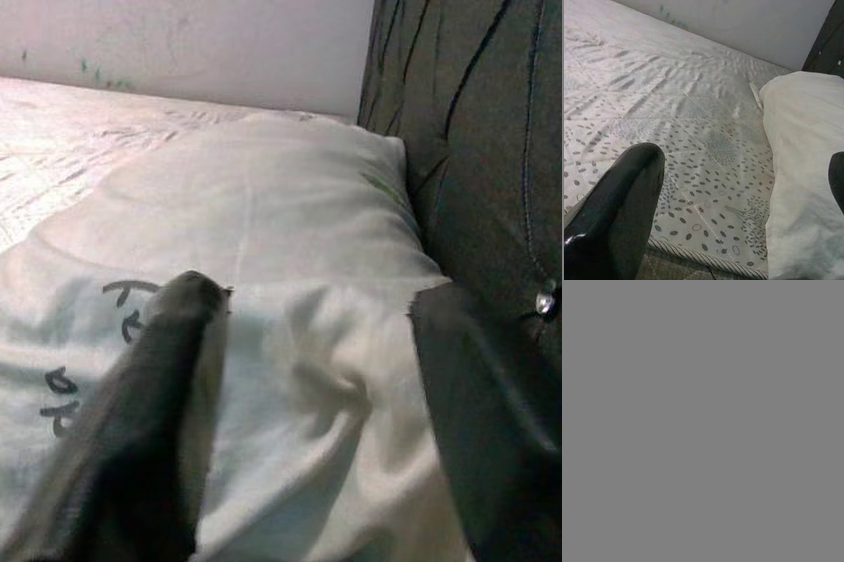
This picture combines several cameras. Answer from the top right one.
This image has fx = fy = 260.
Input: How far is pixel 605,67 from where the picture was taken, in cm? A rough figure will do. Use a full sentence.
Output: Seen from the camera, pixel 605,67 lies at a depth of 61 centimetres.
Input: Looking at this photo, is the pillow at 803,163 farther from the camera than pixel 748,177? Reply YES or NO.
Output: NO.
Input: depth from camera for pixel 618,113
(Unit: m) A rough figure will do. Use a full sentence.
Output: Pixel 618,113 sits 0.45 metres from the camera.
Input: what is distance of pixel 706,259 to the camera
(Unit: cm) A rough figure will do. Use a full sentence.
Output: Along the camera's viewing axis, pixel 706,259 is 27 centimetres out.
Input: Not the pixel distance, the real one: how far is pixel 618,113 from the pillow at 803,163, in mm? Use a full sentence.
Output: Going straight from pixel 618,113 to the pillow at 803,163 covers 308 millimetres.
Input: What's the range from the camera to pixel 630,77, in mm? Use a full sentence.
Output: The estimated depth of pixel 630,77 from the camera is 606 millimetres.
